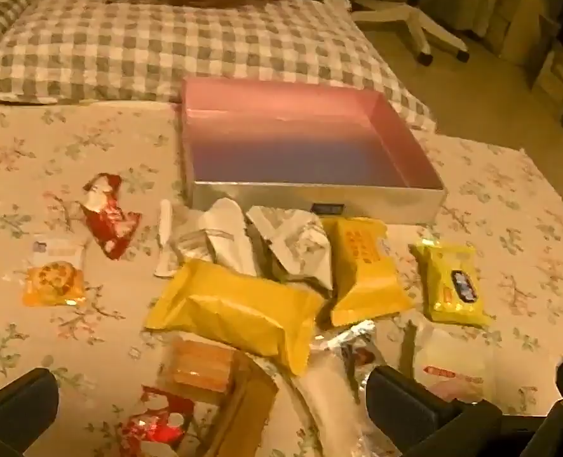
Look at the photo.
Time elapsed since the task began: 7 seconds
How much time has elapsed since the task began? The elapsed time is 7 seconds.
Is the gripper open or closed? It is open.
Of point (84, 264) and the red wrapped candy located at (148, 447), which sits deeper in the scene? point (84, 264)
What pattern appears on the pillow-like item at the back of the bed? It has a checked pattern in a light and a darker tone.
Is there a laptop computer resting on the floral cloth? No, there is no laptop computer on the floral cloth.
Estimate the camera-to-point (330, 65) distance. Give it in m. 0.589 m
